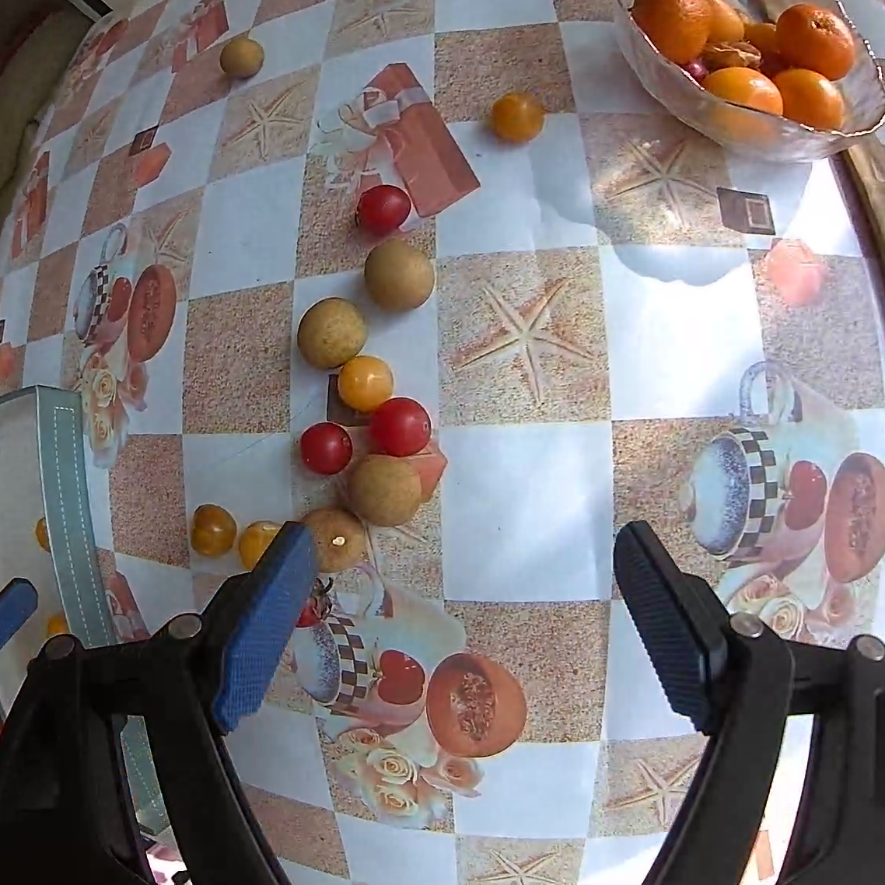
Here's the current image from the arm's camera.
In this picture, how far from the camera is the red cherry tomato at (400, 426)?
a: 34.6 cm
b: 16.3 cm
b
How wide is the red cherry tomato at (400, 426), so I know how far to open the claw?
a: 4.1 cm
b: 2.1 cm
b
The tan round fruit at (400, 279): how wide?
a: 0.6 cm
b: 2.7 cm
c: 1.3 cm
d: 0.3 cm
b
